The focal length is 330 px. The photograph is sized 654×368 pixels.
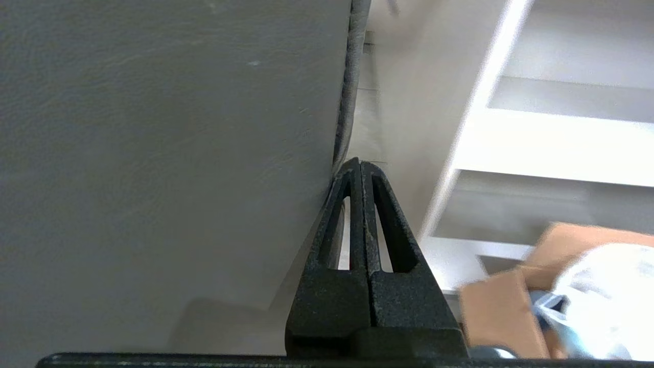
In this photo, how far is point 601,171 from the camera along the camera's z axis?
43.4 centimetres

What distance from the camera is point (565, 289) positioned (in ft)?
1.468
